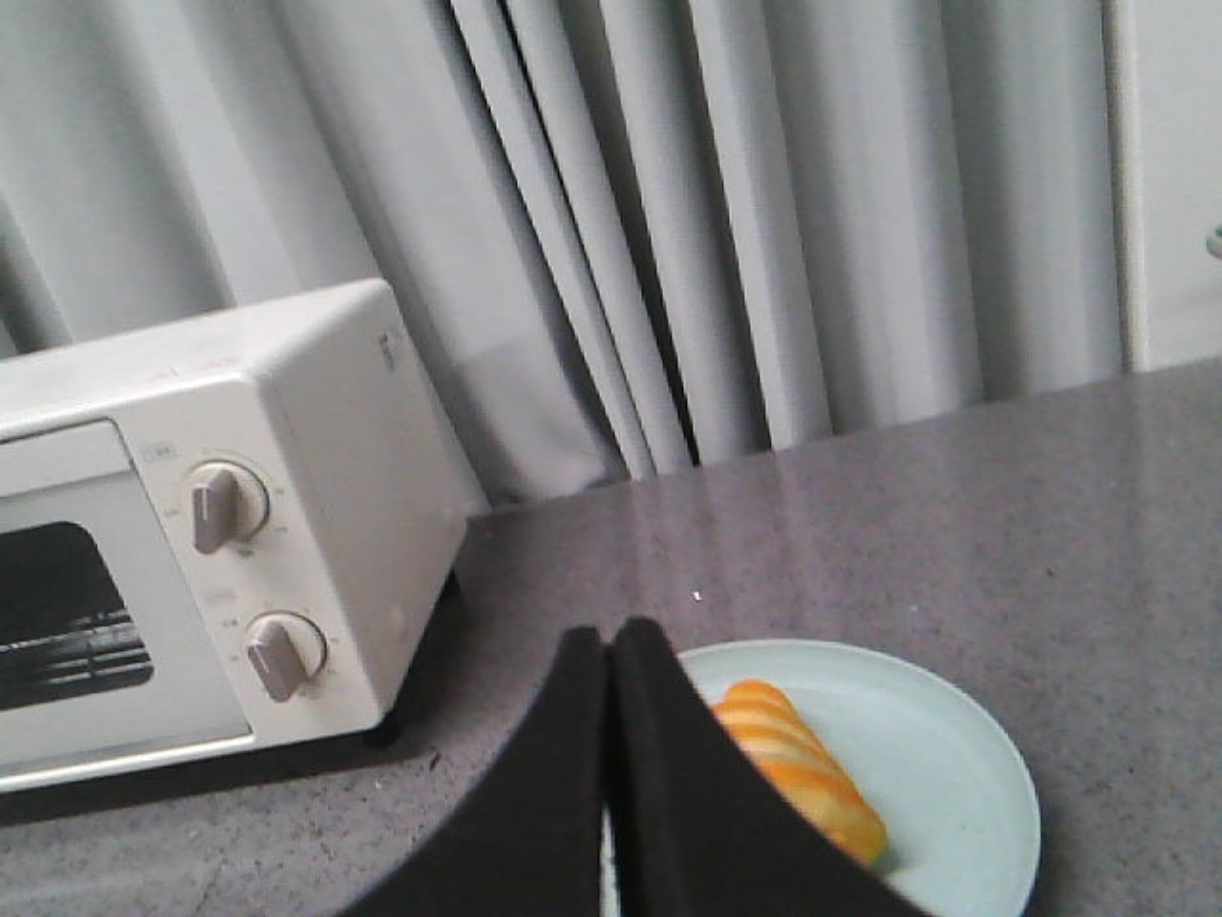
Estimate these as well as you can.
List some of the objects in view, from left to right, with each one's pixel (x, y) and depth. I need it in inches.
white toaster oven: [228, 530]; 15.4 in
gray curtain: [613, 239]; 26.4 in
orange bread: [760, 719]; 14.0 in
light green plate: [955, 797]; 13.7 in

